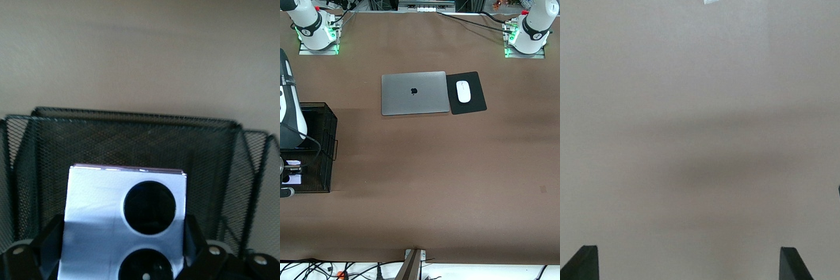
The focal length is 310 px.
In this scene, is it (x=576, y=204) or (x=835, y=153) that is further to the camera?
(x=576, y=204)

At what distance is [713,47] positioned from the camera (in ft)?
1.71

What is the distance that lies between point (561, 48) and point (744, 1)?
329 millimetres

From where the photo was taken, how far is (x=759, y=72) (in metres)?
0.53

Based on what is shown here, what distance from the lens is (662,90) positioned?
55.1cm

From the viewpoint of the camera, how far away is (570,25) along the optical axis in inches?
21.05

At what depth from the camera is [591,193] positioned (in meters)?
0.62

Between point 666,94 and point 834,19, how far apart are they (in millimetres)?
308

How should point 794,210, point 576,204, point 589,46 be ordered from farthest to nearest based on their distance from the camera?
point 576,204
point 794,210
point 589,46

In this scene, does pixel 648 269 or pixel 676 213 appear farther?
pixel 648 269

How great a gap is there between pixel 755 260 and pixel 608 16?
1.783ft

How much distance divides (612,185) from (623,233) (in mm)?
110

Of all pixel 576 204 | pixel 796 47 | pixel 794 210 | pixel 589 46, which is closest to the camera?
pixel 796 47

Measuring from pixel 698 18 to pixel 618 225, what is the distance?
431mm

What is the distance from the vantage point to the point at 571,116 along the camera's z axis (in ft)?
1.91

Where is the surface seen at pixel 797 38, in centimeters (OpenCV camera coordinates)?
(16.3, -16.9, 50.4)

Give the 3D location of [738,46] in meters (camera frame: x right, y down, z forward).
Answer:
(0.065, -0.159, 0.517)

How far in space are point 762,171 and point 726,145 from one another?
86 millimetres

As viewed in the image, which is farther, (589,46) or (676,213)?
(676,213)

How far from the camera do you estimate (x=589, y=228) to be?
25.46 inches

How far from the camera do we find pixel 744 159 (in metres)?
0.57

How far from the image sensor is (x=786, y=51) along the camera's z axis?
0.51 meters

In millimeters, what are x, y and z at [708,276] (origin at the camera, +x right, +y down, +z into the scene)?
(17, 290, 652)
